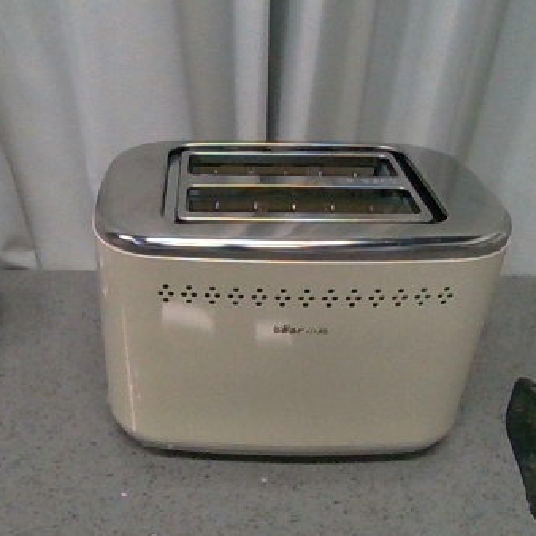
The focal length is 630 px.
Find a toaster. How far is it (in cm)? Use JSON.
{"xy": [297, 289], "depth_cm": 35.2}
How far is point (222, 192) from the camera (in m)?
0.396
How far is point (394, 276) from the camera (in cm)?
34.8
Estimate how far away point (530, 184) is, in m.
0.599
